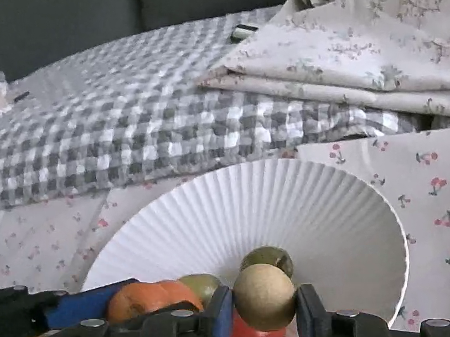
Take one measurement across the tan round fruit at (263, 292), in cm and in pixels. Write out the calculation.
Actual size ≈ 2.2 cm
Edge pixels: (262, 263), (266, 331)
Apparent size = √((266 − 262)² + (331 − 263)²) = 68 px
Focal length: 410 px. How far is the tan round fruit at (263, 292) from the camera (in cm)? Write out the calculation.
Depth = focal length × actual size ÷ apparent size = 410 × 2.2 ÷ 68 = 13.3 cm
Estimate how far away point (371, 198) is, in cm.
26.8
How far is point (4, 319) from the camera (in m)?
0.16
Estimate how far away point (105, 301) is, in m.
0.20
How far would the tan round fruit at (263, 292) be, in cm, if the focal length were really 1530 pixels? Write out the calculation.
Depth = focal length × actual size ÷ apparent size = 1530 × 2.2 ÷ 68 = 49.5 cm
